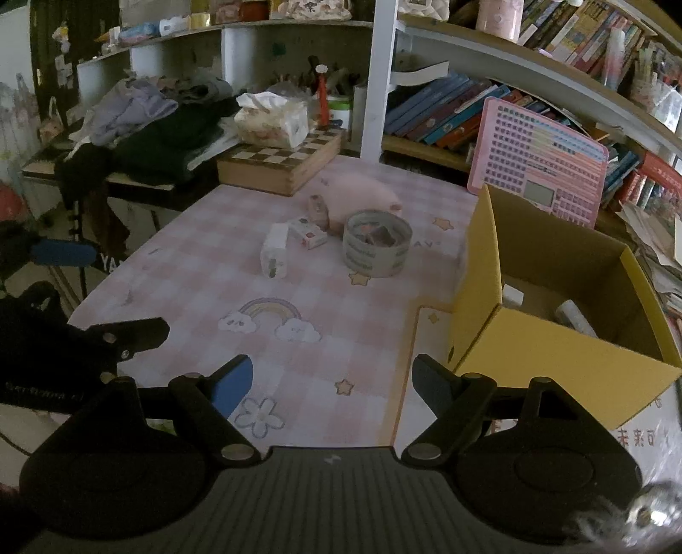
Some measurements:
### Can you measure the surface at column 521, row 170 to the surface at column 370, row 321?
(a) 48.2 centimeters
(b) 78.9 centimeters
a

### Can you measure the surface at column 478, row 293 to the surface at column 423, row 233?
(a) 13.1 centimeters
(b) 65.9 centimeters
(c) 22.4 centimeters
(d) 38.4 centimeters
c

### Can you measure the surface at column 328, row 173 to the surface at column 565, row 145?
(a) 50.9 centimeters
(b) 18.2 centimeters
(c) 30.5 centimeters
a

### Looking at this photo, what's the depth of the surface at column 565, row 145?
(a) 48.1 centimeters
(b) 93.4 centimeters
a

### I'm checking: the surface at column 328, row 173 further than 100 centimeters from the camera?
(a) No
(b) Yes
a

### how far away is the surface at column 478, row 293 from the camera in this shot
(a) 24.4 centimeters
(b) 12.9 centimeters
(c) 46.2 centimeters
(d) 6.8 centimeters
a

